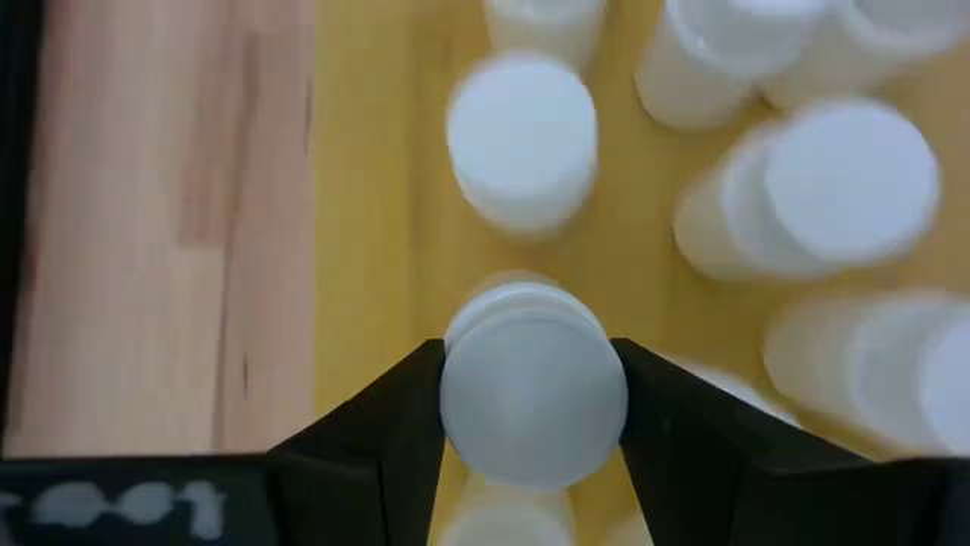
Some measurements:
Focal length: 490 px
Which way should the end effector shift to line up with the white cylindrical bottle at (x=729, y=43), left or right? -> Right.
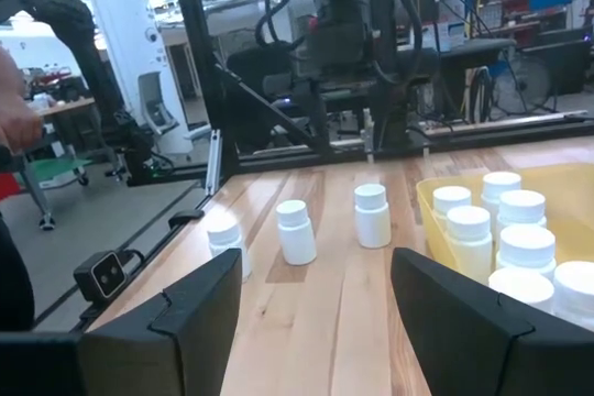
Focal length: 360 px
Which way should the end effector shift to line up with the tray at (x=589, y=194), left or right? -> Right.
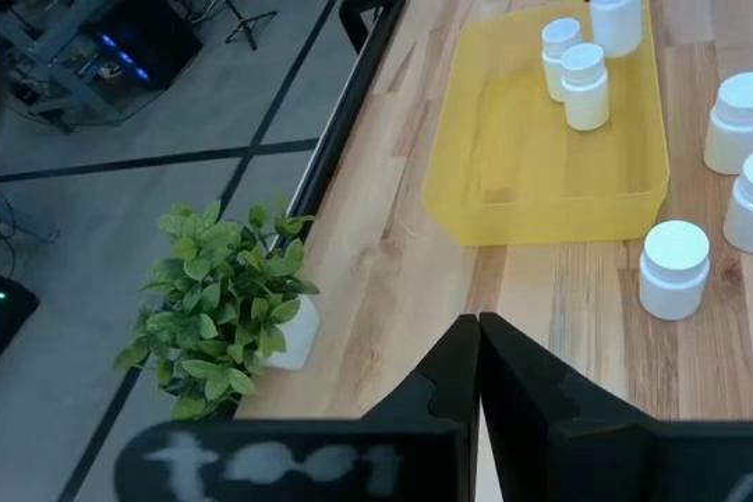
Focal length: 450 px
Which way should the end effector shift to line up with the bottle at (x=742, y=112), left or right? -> Right.
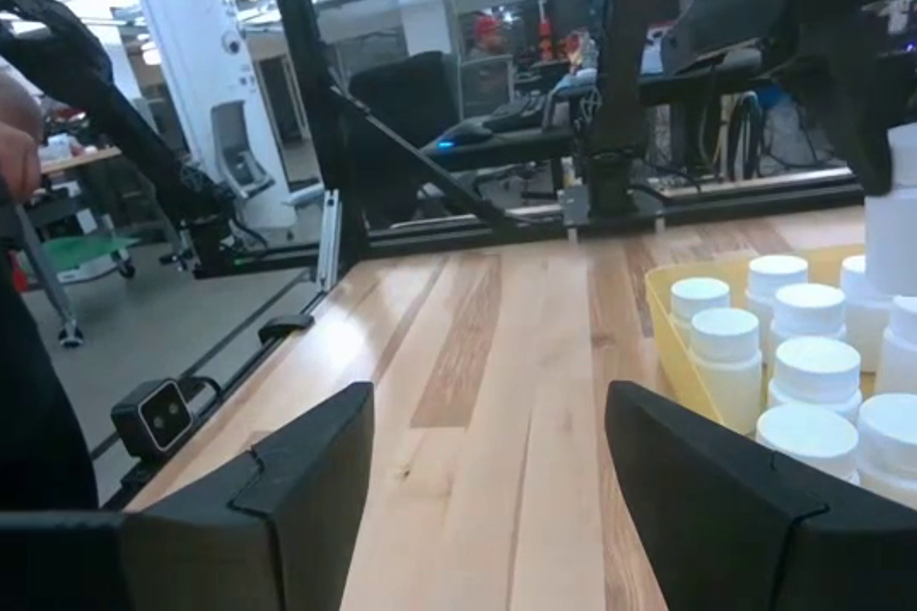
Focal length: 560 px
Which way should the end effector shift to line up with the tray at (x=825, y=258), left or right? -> Right.
